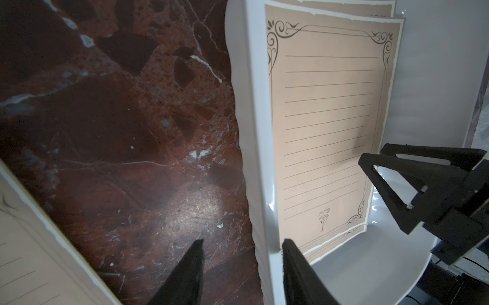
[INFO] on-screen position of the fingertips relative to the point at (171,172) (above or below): below
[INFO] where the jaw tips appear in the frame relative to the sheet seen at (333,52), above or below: below
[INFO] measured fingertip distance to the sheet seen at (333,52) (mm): 181
